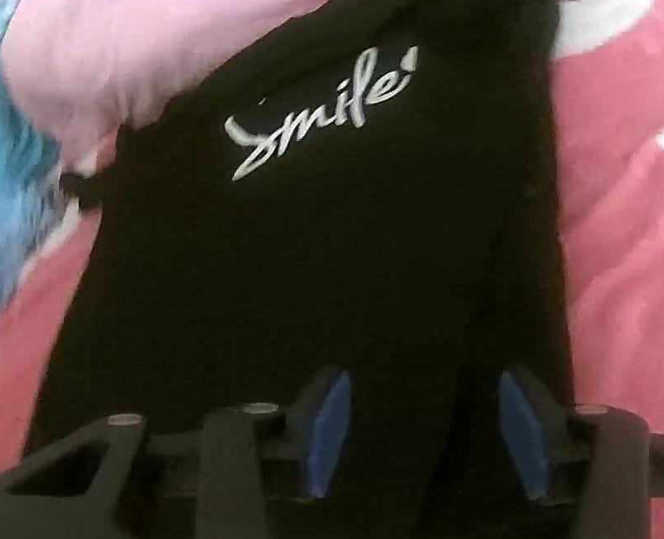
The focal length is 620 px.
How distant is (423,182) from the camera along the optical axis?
1.081ft

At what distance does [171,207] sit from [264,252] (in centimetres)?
15.1

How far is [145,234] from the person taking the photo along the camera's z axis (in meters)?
0.490

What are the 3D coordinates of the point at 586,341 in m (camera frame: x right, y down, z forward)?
(0.092, 0.027, 0.212)

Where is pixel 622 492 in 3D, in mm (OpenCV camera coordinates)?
(35, 28, 67)

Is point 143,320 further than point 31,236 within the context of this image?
No

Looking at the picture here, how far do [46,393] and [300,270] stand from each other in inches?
9.30

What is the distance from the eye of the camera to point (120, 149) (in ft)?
2.017

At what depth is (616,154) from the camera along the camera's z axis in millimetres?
254

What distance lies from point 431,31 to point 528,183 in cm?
19.1

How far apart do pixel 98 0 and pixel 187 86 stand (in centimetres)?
13.6

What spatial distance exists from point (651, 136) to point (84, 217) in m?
0.552

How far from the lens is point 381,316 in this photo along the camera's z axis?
0.936ft

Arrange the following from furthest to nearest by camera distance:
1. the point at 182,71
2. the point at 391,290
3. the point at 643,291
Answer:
the point at 182,71 > the point at 391,290 > the point at 643,291

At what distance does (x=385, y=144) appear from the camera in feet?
1.234

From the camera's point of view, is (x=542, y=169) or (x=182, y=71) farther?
(x=182, y=71)

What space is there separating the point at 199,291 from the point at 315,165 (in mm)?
112

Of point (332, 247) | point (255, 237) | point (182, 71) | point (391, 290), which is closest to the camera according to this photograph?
point (391, 290)

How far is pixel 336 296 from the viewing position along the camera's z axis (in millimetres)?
314

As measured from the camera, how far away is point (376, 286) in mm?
300

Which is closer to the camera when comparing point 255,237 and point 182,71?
point 255,237

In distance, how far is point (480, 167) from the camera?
30.9cm

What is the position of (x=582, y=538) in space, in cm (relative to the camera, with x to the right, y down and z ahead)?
(2.6, 3.0, 5.9)
